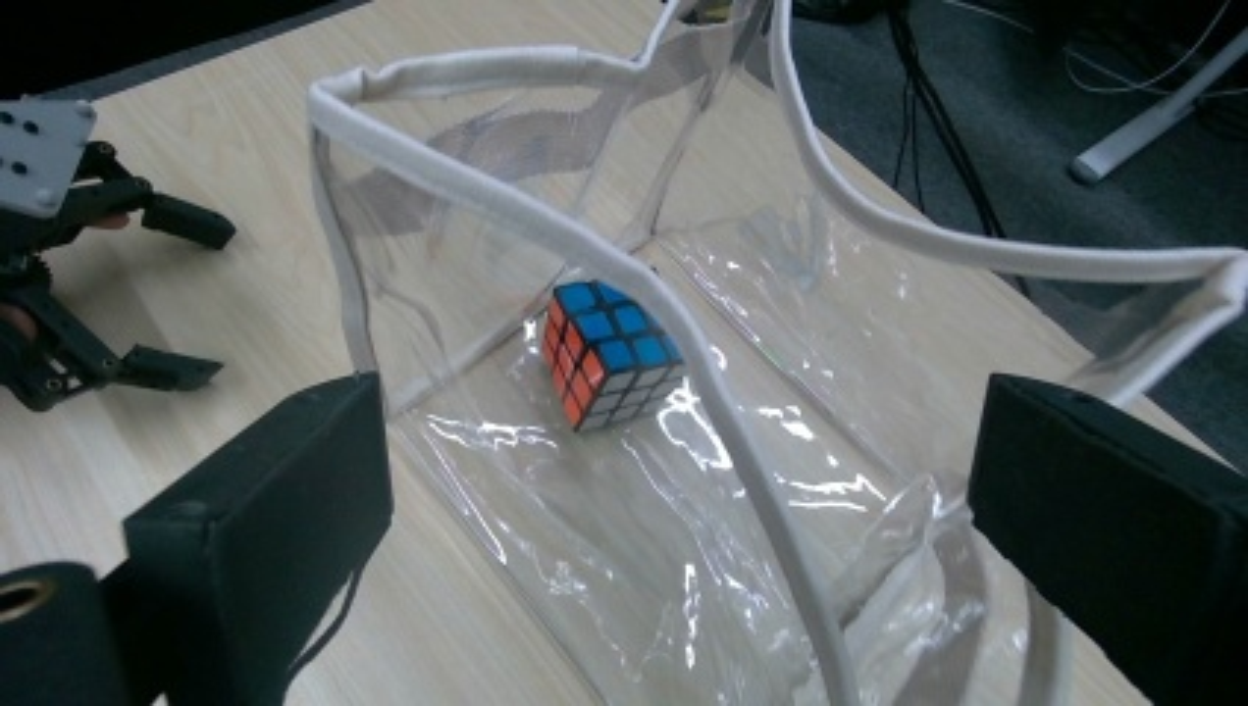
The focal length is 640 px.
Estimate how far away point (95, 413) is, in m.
0.319
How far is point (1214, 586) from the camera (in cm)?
5.9
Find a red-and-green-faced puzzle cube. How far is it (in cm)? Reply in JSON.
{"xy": [607, 351], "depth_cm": 29.6}
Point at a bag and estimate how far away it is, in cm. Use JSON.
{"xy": [734, 545], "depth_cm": 32.6}
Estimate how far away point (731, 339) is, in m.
0.385
